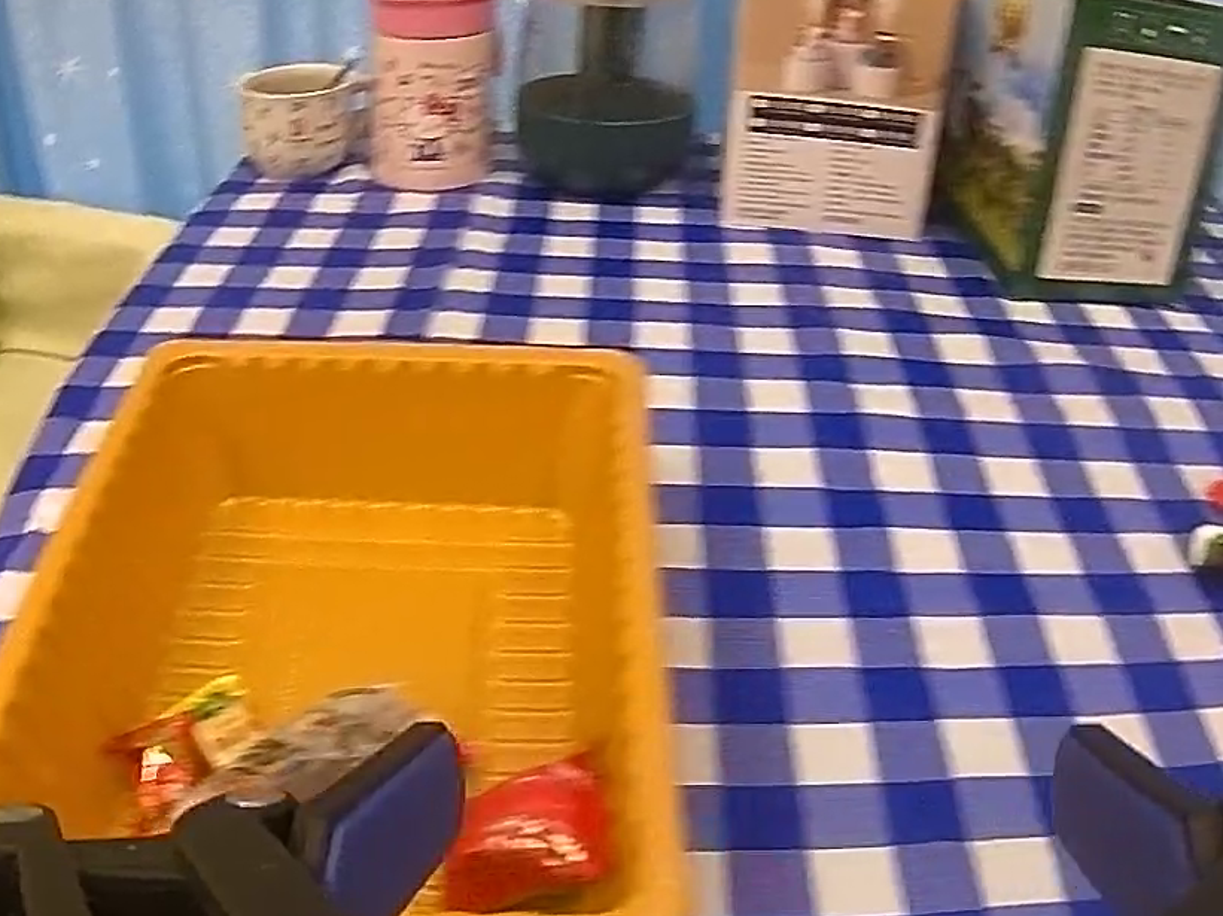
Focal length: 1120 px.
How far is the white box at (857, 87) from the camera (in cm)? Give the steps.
Real size: about 13.5 cm
Edge pixels: (732, 74), (946, 97)
Size in the image = sqrt((946 - 732)^2 + (97 - 74)^2) = 215 px
Distance from the camera = focal length * real size / size in the image = 1120 * 13.5 / 215 = 70.3 cm
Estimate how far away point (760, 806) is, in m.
0.36
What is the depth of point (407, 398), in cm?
43.8
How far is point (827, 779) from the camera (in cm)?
37.3
